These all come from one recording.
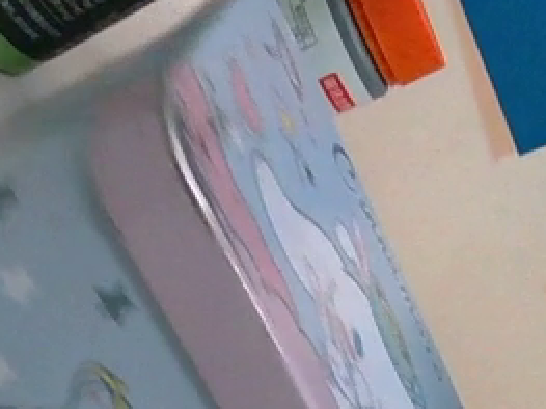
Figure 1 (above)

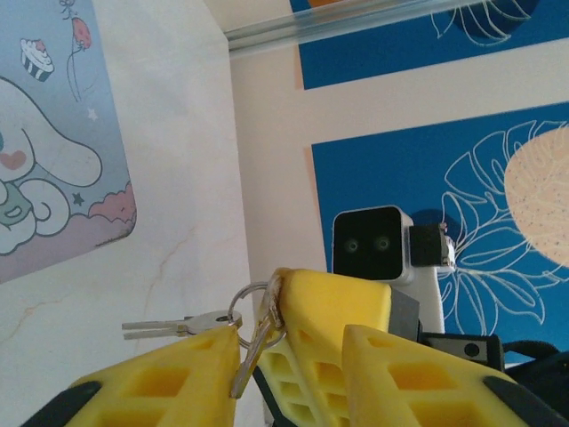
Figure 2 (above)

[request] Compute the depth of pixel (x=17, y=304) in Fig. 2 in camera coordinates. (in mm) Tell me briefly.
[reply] Maybe 187mm.
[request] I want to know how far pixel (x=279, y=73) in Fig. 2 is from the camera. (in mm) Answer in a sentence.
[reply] Its depth is about 696mm.
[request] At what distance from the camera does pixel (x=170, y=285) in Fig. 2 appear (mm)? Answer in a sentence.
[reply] The depth is 341mm.
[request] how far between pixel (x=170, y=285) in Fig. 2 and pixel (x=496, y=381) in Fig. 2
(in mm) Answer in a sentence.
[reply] It's about 320mm.
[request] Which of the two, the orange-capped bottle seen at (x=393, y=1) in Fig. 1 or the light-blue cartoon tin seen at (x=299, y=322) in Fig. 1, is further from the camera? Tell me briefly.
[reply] Looks like the orange-capped bottle.
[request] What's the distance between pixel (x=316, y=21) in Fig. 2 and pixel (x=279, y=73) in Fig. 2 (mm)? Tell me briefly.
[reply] roughly 122mm
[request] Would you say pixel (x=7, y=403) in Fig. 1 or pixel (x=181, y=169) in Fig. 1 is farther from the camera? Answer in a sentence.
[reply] Pixel (x=7, y=403) in Fig. 1 lies farther out.
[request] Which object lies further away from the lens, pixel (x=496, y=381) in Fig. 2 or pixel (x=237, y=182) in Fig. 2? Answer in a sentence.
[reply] Pixel (x=237, y=182) in Fig. 2 is more distant.
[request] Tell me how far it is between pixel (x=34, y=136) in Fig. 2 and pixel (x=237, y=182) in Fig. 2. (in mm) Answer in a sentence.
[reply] It's about 469mm.
